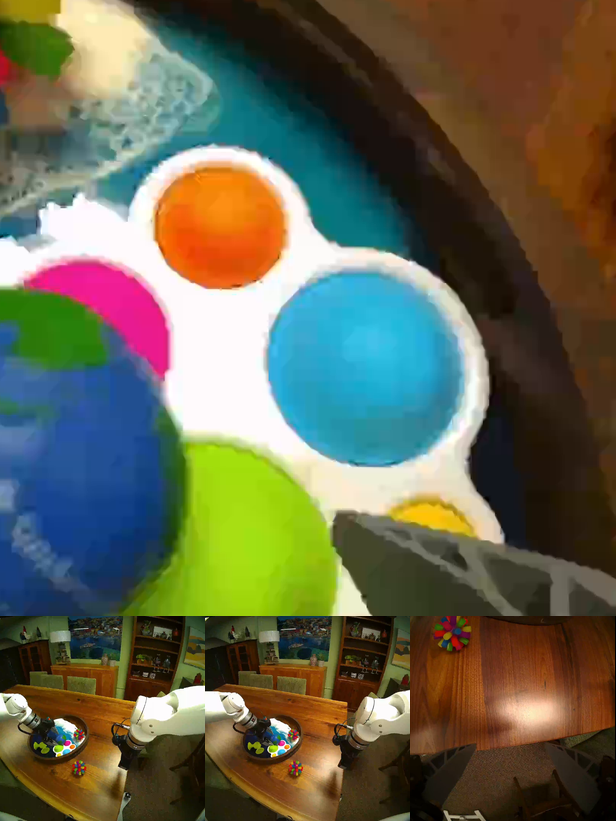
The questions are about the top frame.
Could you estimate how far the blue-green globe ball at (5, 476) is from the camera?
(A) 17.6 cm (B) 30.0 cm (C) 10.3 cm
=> (C)
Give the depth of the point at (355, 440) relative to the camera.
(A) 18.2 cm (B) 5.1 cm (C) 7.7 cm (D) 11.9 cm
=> (A)
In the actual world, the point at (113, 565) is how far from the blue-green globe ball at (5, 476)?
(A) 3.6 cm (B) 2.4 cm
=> (B)
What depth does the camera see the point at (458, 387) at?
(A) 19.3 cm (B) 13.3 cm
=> (A)
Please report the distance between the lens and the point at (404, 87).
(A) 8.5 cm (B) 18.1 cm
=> (B)
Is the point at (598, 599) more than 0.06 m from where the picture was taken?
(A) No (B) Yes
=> (B)
